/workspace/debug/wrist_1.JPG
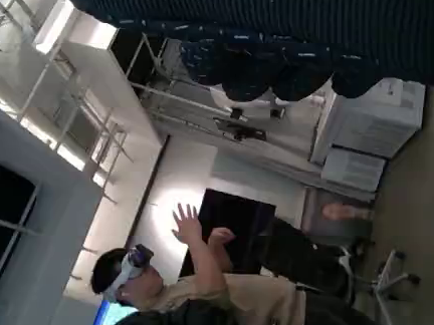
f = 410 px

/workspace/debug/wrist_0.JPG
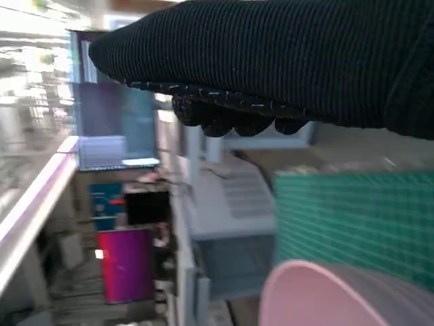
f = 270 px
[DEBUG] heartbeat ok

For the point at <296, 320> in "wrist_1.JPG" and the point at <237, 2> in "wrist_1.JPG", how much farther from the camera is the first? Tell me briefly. Just about 1142 millimeters.
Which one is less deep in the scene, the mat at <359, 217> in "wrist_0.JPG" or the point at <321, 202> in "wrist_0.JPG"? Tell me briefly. That would be the mat at <359, 217> in "wrist_0.JPG".
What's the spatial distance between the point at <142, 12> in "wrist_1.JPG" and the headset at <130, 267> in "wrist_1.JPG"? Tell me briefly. 1278 millimeters
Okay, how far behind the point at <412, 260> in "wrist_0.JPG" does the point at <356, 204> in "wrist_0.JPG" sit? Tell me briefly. Something like 67 millimeters.
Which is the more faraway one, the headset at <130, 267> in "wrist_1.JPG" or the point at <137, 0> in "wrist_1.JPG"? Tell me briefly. My answer is the headset at <130, 267> in "wrist_1.JPG".
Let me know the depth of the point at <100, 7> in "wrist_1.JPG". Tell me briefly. Maybe 108 millimeters.
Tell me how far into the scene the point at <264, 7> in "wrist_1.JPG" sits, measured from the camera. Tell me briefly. I'd say 93 millimeters.
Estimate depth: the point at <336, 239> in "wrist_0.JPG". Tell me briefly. 355 millimeters.
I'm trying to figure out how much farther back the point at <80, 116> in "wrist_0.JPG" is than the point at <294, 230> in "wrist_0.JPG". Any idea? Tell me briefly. 489 millimeters more distance.
